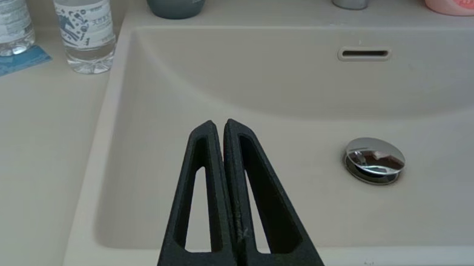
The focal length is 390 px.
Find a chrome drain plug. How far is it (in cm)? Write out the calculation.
Location: (374, 160)
Opposite edges: (345, 151), (402, 170)
Size in the image = √((402 − 345)² + (170 − 151)²) = 60 px
True size ≈ 6.4 cm
Depth = focal length × true size / size in the image = 390 × 6.4 / 60 = 41.6 cm
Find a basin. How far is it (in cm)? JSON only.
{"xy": [274, 80], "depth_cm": 49.4}
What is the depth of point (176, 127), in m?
0.46
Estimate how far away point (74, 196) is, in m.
0.33
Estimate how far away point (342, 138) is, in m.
0.49
